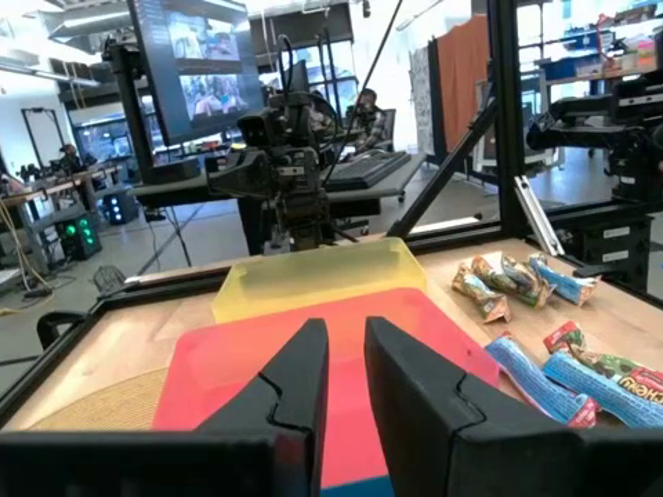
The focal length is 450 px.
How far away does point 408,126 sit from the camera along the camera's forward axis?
4.93 m

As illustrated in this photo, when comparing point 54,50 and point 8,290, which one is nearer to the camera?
point 8,290

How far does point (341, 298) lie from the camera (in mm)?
495

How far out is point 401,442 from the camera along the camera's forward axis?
3.19 inches

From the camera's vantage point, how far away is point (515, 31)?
2.318 feet

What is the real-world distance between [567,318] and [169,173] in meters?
1.07

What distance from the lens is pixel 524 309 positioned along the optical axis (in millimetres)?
542

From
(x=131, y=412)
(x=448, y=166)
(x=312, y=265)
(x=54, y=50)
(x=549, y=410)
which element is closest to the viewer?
(x=549, y=410)

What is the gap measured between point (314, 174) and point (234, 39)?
1.20 metres

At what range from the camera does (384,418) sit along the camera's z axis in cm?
9.0

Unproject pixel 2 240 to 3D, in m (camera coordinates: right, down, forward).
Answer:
(-2.991, -0.070, 3.831)

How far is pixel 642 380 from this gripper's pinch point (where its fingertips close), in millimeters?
351

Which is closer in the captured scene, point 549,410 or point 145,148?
point 549,410

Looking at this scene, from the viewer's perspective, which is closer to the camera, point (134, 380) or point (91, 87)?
point (134, 380)

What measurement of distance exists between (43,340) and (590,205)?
948mm

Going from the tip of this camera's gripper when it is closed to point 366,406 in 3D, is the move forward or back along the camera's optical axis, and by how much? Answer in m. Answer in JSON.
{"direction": "forward", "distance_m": 0.298}

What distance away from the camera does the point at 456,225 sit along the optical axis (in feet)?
2.76

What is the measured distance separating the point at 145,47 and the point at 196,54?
0.843ft

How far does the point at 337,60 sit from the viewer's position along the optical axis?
4939 mm

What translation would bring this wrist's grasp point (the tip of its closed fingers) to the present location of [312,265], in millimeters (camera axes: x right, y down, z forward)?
(-32, 6, 573)

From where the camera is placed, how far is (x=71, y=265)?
4.14 metres

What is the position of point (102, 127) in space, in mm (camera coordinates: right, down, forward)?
(-2682, -1418, 5061)

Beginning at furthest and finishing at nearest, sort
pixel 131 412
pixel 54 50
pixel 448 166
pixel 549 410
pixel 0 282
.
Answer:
1. pixel 54 50
2. pixel 0 282
3. pixel 448 166
4. pixel 131 412
5. pixel 549 410

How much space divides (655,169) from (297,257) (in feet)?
1.98

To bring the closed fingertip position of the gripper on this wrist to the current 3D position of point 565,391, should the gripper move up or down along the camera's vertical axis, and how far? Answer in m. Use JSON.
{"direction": "down", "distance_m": 0.091}

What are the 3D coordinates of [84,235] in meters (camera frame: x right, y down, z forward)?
(-2.447, -0.131, 4.263)

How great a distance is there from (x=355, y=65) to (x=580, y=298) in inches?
192.43
